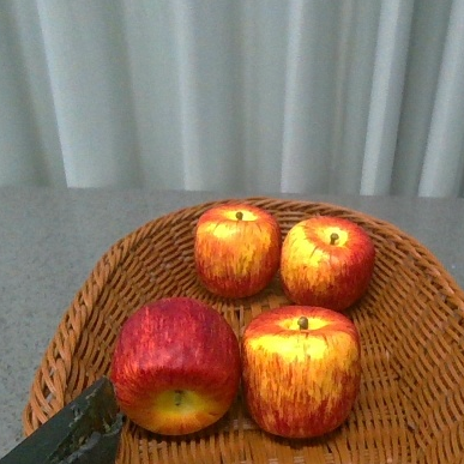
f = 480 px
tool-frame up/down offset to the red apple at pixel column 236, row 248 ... down 87 mm
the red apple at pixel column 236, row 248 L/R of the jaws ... left
